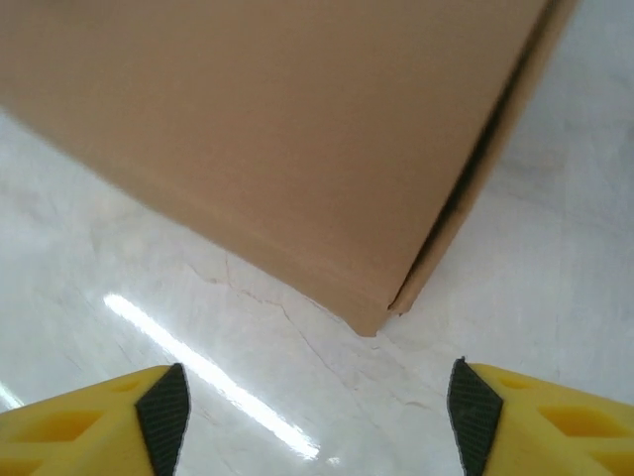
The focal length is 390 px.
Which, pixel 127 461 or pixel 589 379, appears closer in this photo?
pixel 127 461

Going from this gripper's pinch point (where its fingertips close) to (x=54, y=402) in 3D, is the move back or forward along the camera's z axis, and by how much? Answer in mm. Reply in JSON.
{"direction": "back", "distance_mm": 20}

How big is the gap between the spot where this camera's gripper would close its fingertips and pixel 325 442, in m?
0.16

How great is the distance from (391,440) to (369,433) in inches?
0.50

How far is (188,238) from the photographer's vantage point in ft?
0.81

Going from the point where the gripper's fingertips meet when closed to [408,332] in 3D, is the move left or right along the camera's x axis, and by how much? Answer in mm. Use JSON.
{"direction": "right", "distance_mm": 53}

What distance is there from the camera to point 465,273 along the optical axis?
0.21m

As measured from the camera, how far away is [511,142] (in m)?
0.21

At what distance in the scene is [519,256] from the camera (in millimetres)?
208

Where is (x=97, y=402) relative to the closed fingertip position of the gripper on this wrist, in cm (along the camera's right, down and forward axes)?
(-4.2, -0.4, -2.0)

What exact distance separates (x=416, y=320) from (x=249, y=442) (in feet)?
0.41

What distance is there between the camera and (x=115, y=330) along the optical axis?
0.842 feet

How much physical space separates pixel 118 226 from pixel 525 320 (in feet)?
0.83

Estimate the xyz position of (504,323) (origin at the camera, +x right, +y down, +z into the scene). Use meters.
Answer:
(0.104, 0.045, 0.209)

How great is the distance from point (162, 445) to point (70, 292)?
0.745ft

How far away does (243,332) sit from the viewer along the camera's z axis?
0.783ft

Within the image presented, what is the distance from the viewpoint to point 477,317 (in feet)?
0.69

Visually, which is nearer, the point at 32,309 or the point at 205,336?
the point at 205,336

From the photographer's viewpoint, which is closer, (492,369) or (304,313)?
(492,369)

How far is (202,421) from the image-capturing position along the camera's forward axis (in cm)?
24.3

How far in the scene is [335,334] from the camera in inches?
8.94

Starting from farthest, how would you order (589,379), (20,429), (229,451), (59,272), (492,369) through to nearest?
(59,272) → (229,451) → (589,379) → (492,369) → (20,429)

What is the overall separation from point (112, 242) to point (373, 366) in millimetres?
186

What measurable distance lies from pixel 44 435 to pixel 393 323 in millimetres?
180

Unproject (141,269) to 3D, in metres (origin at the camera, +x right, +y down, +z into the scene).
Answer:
(-0.112, 0.020, 0.253)

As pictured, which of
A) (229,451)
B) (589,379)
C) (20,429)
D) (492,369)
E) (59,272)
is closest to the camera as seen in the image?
(20,429)

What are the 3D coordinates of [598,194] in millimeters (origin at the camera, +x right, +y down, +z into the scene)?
(149, -23, 200)
